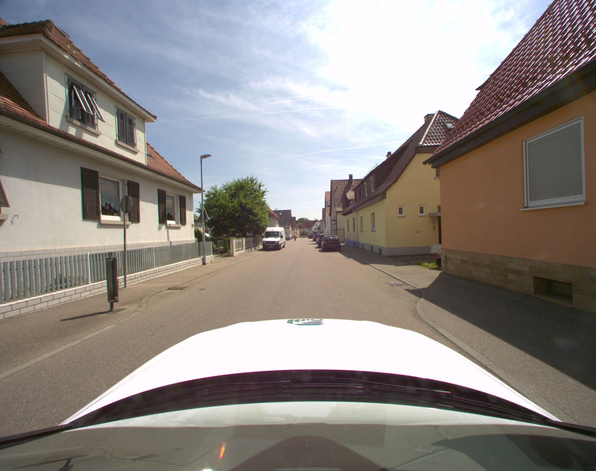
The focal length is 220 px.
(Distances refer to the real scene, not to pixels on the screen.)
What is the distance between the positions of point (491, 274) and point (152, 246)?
41.2 ft

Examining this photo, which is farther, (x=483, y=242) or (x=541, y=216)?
(x=483, y=242)

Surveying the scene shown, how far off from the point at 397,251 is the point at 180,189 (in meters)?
13.0

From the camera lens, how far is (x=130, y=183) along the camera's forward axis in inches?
361

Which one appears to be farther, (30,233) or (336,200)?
(336,200)

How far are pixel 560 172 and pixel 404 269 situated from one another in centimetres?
520

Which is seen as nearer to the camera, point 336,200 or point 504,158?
point 504,158

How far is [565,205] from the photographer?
3.95 metres

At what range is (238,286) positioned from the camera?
6928 millimetres

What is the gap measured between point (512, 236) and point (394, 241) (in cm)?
833

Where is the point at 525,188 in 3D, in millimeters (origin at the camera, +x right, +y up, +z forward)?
(4709, 959, 4706)

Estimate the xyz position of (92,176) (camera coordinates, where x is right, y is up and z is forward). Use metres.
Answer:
(-7.11, 1.94, 7.56)

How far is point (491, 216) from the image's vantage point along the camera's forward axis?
5.59 metres

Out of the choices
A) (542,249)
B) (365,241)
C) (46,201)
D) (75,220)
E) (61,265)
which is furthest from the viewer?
(365,241)

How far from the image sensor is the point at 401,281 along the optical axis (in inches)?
273

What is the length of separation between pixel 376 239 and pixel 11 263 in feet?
51.8

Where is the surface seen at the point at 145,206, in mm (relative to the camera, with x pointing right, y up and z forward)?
(-7065, 1223, 10053)

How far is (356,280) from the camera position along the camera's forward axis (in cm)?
738

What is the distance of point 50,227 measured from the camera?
20.7 ft

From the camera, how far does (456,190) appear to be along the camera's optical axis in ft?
22.5

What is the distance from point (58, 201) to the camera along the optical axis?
6.55 m

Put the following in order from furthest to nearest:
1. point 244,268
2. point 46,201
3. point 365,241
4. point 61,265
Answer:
point 365,241
point 244,268
point 46,201
point 61,265

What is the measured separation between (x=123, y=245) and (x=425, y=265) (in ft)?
39.3
